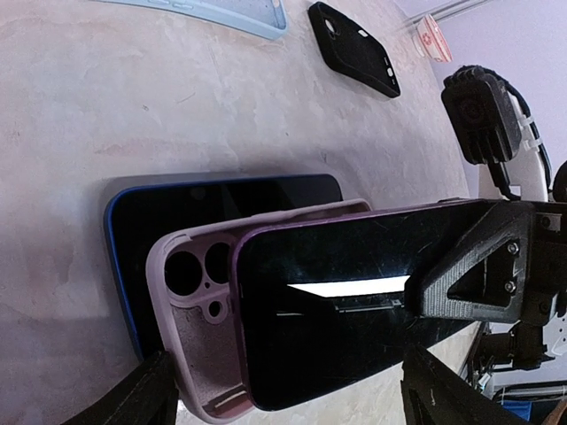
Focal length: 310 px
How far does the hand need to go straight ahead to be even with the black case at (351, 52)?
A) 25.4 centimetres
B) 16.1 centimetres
A) 25.4 centimetres
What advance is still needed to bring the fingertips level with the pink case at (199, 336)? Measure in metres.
0.012 metres.
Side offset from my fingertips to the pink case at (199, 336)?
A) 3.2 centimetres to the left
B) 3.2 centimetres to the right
A) 3.2 centimetres to the left
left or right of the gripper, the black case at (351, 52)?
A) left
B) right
B) right
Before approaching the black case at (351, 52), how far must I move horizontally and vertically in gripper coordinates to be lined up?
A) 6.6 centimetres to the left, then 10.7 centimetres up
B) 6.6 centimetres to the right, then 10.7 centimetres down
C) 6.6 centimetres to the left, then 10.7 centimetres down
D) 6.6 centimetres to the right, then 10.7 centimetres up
D) 6.6 centimetres to the right, then 10.7 centimetres up
